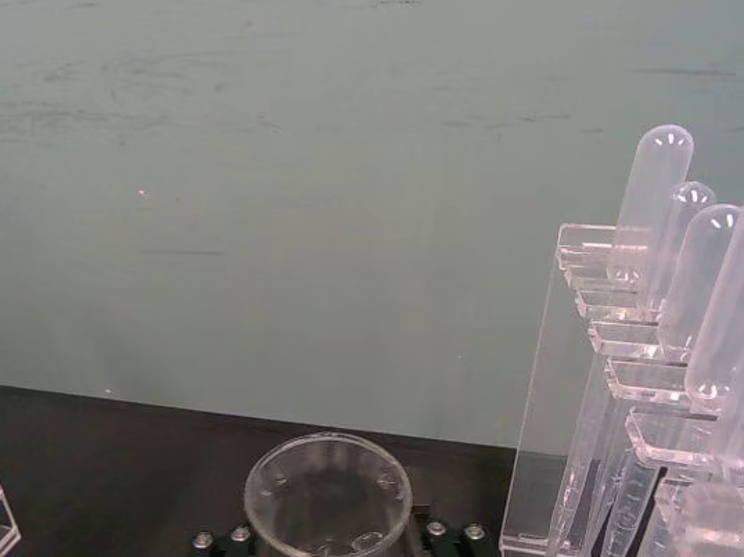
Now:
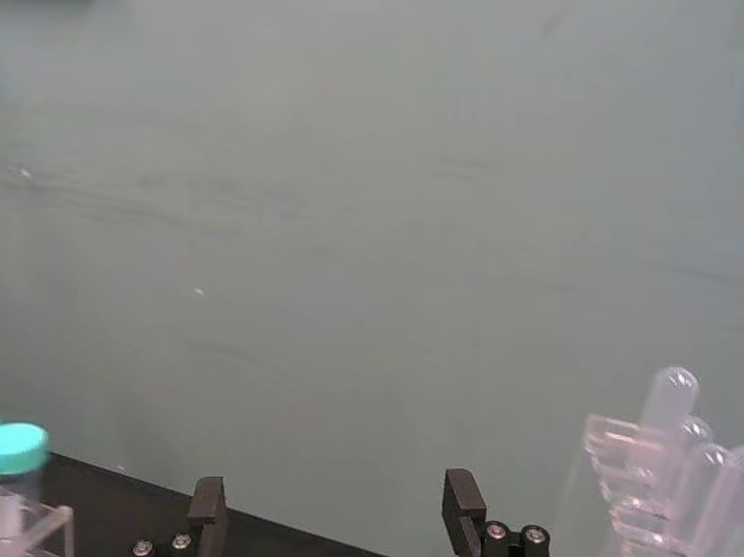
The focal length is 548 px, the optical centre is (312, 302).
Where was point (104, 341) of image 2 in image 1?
[56, 265]
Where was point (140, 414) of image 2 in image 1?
[112, 334]
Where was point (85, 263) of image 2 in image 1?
[13, 184]
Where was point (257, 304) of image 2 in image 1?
[205, 195]
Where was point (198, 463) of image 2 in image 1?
[182, 373]
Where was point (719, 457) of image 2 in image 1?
[730, 220]
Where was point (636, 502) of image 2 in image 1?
[620, 312]
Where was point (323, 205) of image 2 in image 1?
[255, 68]
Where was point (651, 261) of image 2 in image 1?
[630, 69]
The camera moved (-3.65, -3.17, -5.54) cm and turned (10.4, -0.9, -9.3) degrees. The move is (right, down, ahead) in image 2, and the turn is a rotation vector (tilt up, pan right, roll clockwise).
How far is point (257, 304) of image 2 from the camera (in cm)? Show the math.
In image 1: (205, 195)
Lens distortion: small
Without the rotation = (205, 195) rotated by (-10.4, 0.9, 9.3) degrees = (226, 281)
Shift in x = 226 - 257 = -31 px
Pixels from centre = 226 - 312 = -86 px
Depth = (focal length * move right - pixels from centre * move ahead) / shift = (548 * (-3.65) - (-86) * (-5.54)) / (-31) = (-2000.2 - 476.44) / (-31) = -2476.64 / (-31) = 79.9 cm
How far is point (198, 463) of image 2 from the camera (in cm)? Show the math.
In image 1: (182, 373)
Lens distortion: small
Without the rotation = (182, 373) rotated by (-10.4, 0.9, 9.3) degrees = (168, 454)
Shift in x = 168 - 198 = -30 px
Pixels from centre = 168 - 312 = -144 px
Depth = (focal length * move right - pixels from centre * move ahead) / shift = (548 * (-3.65) - (-144) * (-5.54)) / (-30) = (-2000.2 - 797.76) / (-30) = -2797.96 / (-30) = 93.3 cm
